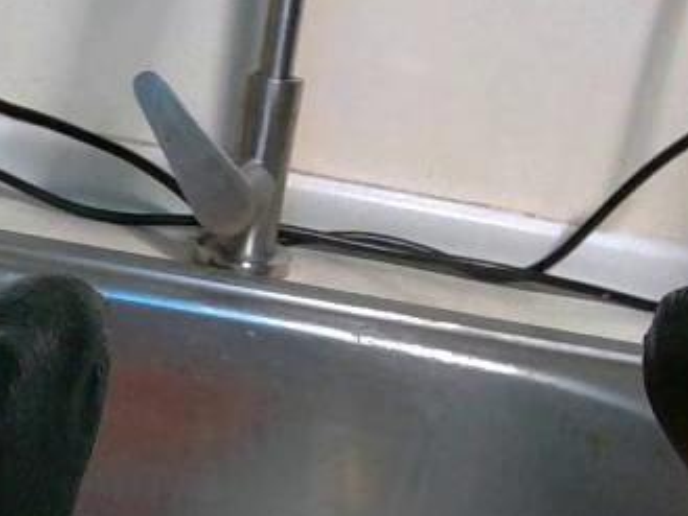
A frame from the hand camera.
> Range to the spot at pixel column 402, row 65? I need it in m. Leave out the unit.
0.431
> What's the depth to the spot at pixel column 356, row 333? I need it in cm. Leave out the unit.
35.9
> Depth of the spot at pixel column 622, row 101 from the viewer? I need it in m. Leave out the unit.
0.439
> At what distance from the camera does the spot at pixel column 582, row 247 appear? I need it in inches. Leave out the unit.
17.9
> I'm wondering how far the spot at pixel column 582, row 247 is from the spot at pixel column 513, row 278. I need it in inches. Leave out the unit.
1.7
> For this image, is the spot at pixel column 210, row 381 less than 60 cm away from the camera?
yes
